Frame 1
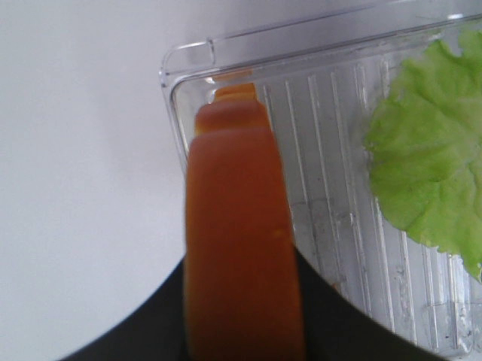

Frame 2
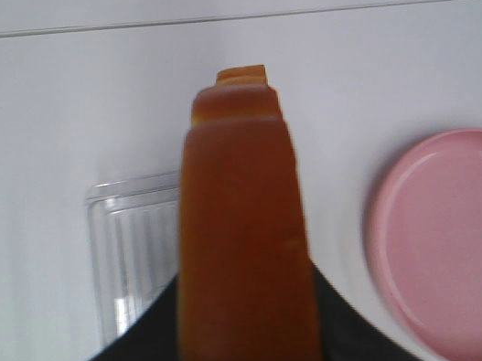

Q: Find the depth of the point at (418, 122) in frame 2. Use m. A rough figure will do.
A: 0.43m
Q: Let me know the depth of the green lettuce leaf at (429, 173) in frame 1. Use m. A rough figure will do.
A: 0.17m
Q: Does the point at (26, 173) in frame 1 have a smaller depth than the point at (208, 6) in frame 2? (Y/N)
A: Y
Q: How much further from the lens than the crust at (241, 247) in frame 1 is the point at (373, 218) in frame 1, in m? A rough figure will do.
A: 0.13m
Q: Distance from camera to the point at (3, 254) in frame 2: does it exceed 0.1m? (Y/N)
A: Y
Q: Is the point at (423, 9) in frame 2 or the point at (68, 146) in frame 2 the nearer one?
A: the point at (68, 146) in frame 2
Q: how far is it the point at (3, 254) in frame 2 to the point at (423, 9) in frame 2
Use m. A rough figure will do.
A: 0.44m
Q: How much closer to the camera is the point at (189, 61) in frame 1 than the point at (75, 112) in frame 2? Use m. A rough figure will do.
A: 0.20m
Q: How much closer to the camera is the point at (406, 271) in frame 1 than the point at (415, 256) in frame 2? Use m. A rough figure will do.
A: 0.20m
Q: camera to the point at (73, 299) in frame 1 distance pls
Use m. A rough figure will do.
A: 0.21m
